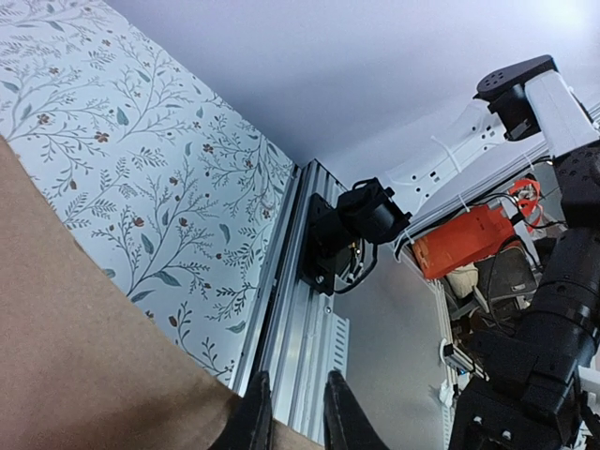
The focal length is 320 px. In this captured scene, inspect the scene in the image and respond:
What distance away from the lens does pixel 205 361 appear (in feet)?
0.923

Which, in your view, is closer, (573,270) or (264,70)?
(573,270)

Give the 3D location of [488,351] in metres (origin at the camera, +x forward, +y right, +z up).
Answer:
(0.142, 0.103, -0.071)

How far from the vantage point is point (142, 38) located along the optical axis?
1.500ft

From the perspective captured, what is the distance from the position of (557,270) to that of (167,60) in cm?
59.6

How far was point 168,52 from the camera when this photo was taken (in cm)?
53.3

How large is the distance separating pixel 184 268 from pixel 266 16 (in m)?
0.452

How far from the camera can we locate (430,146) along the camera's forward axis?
396 millimetres

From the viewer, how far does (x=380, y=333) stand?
20.43 inches

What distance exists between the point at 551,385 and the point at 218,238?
1.154 ft

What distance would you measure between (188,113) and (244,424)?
0.468 m

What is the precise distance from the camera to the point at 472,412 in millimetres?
138

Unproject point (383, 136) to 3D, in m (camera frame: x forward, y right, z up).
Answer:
(0.640, 0.182, 0.176)

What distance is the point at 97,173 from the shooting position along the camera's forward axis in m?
0.292

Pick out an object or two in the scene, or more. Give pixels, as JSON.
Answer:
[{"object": "cardboard", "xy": [83, 356]}]

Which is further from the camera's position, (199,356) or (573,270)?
(199,356)

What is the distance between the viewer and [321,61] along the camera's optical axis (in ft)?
1.774

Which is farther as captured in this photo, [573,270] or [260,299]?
[260,299]
